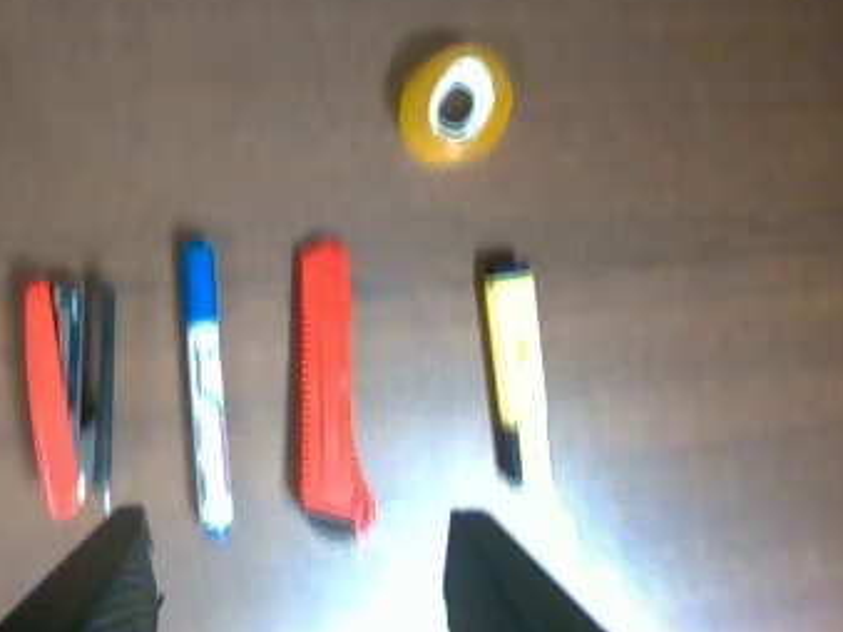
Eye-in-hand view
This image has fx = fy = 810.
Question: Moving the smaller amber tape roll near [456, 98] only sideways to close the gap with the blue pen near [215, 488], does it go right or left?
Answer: left

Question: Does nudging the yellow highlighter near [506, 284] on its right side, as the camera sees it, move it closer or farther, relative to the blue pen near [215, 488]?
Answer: closer

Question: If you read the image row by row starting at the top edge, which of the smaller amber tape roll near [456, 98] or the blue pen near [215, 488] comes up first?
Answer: the smaller amber tape roll

